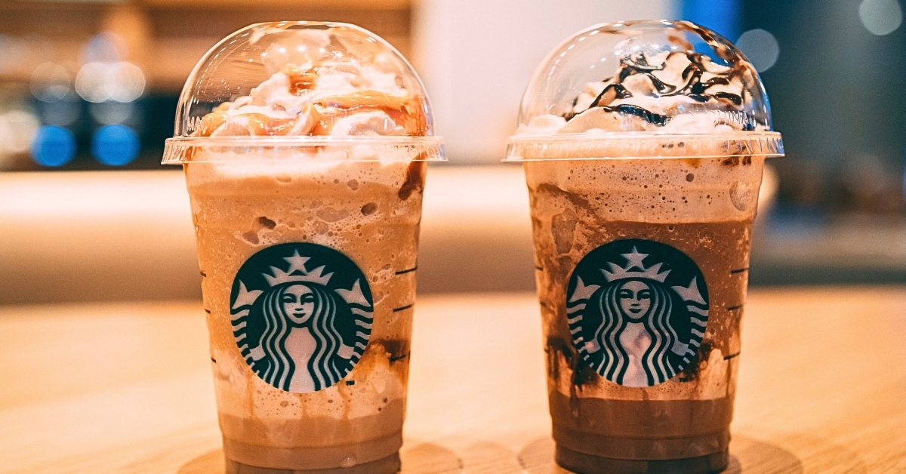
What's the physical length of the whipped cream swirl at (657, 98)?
about 8.3cm
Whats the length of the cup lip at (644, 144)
about 9.9cm
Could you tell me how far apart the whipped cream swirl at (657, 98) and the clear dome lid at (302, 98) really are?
about 13.0cm
